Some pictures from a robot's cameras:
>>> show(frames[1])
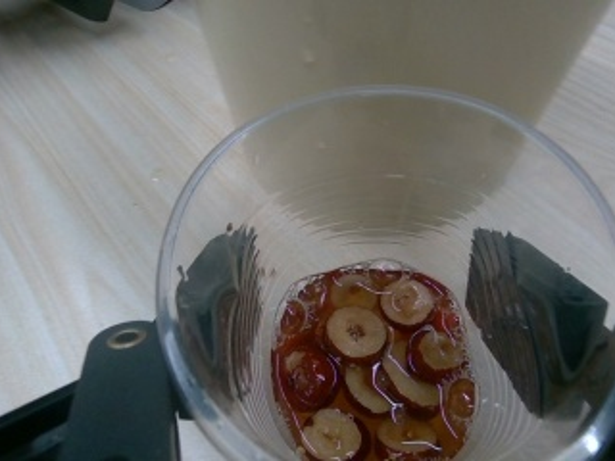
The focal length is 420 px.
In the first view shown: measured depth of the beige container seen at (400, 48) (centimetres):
10
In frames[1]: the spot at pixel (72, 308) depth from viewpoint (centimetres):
17
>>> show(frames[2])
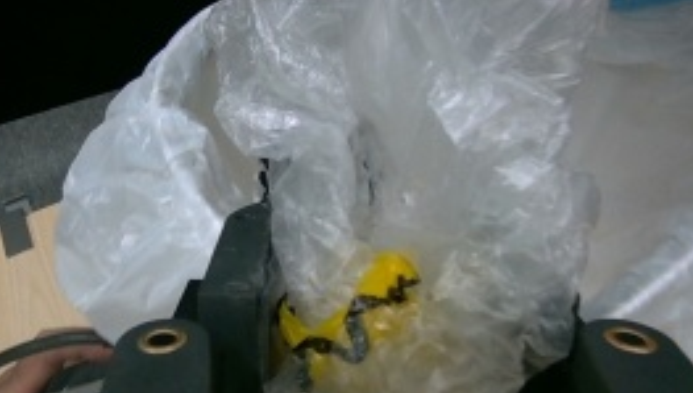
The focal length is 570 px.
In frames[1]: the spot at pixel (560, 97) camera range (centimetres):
21
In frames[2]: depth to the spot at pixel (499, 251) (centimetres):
8
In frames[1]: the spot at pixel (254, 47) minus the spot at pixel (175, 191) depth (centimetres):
-8
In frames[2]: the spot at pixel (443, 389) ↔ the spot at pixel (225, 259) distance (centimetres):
4
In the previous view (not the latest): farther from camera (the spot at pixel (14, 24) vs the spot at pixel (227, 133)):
spot at pixel (14, 24)
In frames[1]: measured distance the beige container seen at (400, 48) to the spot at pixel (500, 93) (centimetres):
3
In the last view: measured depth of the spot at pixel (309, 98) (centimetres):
9
